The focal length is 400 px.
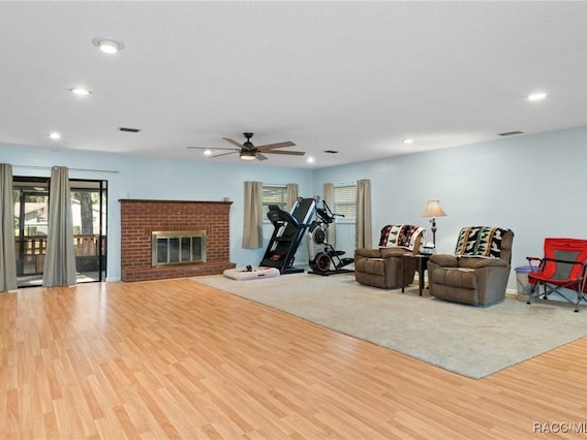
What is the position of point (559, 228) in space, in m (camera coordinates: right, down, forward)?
(3.75, 0.12, 5.76)

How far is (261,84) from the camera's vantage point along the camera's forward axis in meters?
3.53

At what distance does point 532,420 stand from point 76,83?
4.21m

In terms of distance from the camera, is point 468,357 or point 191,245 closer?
point 468,357

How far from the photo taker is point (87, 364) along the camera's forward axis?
322 centimetres

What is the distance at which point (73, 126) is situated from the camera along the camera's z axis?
5058mm

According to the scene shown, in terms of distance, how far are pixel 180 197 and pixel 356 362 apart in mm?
5939

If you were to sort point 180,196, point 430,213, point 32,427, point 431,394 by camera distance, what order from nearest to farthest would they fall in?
point 32,427
point 431,394
point 430,213
point 180,196

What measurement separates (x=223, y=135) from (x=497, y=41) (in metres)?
3.81

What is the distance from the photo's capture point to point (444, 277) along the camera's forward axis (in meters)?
5.55

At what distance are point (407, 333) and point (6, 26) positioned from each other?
415 centimetres

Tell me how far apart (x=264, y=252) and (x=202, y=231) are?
169 centimetres

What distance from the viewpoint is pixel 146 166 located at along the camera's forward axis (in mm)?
7868

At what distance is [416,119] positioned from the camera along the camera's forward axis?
4922mm

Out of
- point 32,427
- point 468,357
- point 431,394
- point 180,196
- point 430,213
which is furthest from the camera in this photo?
point 180,196

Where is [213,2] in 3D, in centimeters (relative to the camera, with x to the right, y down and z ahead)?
(-43, -117, 213)

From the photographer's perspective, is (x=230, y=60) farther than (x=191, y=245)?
No

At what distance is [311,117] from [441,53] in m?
2.04

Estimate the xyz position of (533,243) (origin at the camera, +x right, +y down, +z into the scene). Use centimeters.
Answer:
(357, 35, 606)

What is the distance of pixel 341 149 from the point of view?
7.06 meters

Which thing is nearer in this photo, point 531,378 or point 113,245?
point 531,378

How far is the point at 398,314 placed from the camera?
4.90 metres

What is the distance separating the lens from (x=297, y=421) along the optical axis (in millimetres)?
2368
